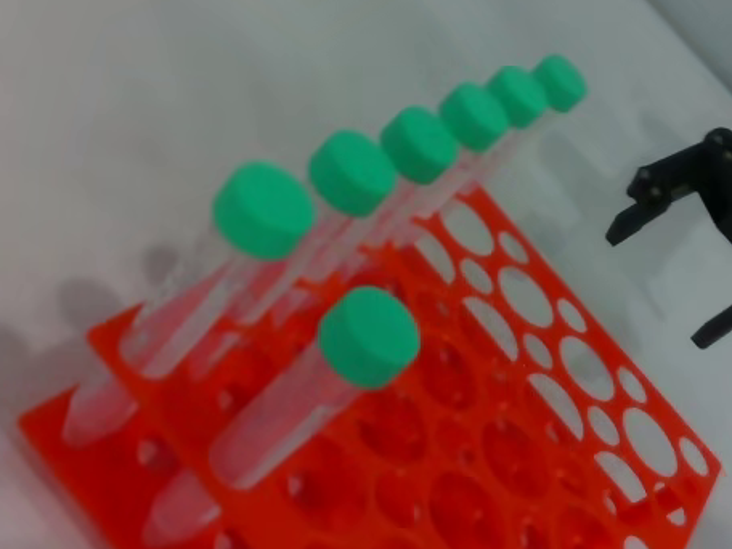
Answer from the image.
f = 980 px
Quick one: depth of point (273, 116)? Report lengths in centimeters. Around 44.3cm.
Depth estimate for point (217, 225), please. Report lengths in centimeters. That's 21.5cm.
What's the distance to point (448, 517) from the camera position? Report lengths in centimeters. Depth: 29.5cm.
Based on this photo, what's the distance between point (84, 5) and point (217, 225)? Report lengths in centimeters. My estimate is 23.4cm.
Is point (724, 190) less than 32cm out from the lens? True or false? False.
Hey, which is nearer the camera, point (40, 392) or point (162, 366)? Point (162, 366) is closer to the camera.
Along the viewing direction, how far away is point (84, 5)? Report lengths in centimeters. I'd estimate 40.8cm.
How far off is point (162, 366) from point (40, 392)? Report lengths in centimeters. approx 6.3cm
